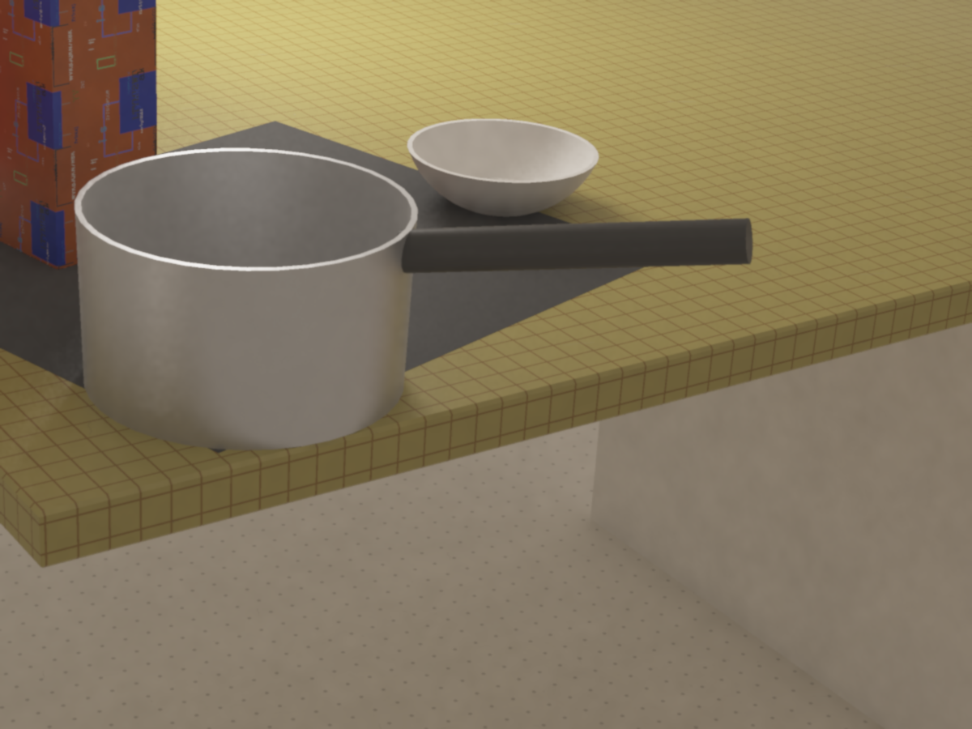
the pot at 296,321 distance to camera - 0.98 m.
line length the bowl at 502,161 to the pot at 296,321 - 0.42 m.
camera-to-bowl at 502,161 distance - 1.37 m.
